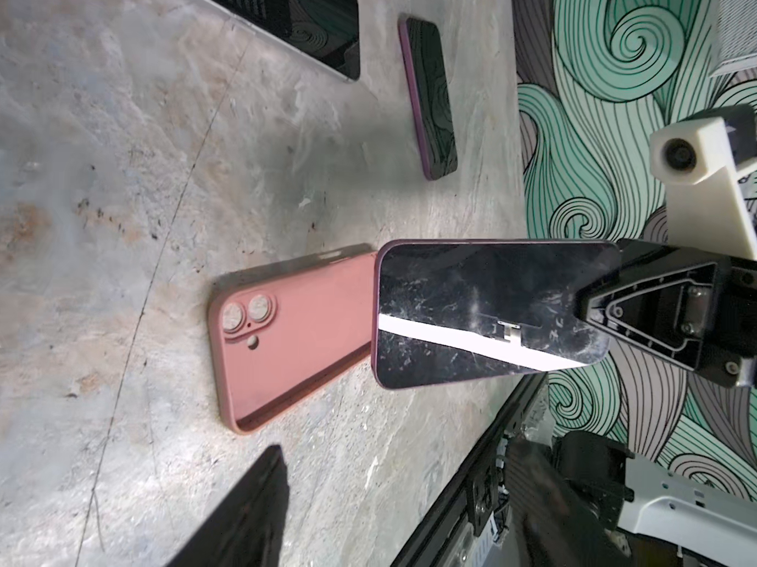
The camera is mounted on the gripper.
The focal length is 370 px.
Q1. Looking at the picture, what's the actual width of the black purple-edged phone at pixel (476, 302)? (Unit: cm)
A1. approximately 6.8 centimeters

Q2. What's the depth to the black purple-edged phone at pixel (476, 302)? (Unit: cm)
A2. approximately 18.7 centimeters

